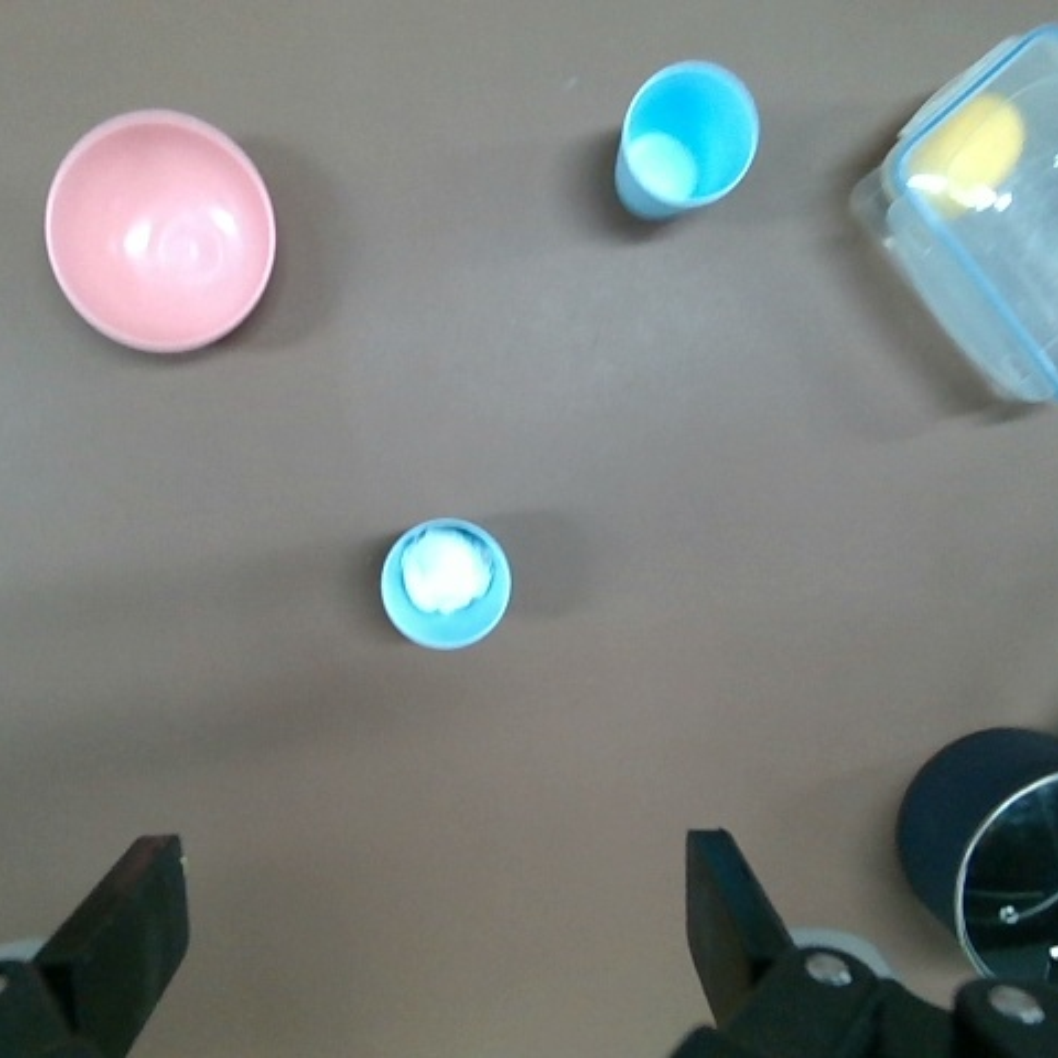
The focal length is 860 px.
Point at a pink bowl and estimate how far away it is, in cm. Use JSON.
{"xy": [159, 219], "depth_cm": 53.3}
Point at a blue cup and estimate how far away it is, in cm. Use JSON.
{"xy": [688, 148], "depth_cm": 54.8}
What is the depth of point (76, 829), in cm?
60.0
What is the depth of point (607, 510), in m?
0.585
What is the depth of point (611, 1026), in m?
0.636
